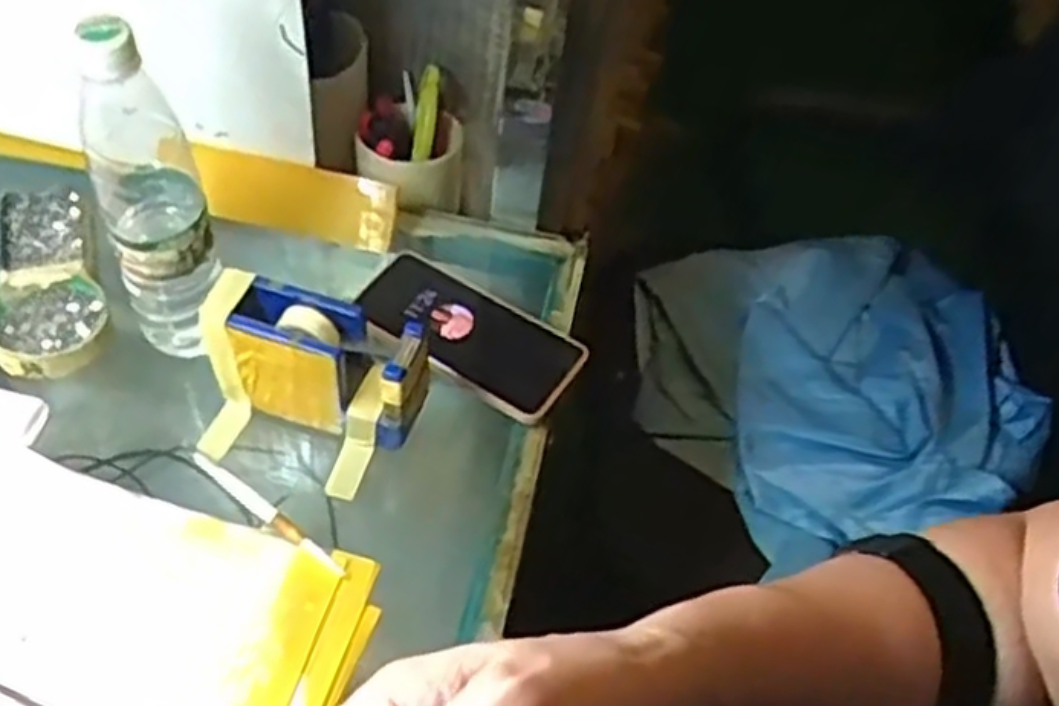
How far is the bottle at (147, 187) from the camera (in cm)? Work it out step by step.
Opposite edges: (93, 16), (199, 356)
Actual size ≈ 21.5 cm
Size in pixels = √((199 - 93)² + (356 - 16)²) = 356 px
Focal length ≈ 1000 px
Depth = focal length × actual size / size in pixels = 1000 × 21.5 / 356 = 60.4 cm
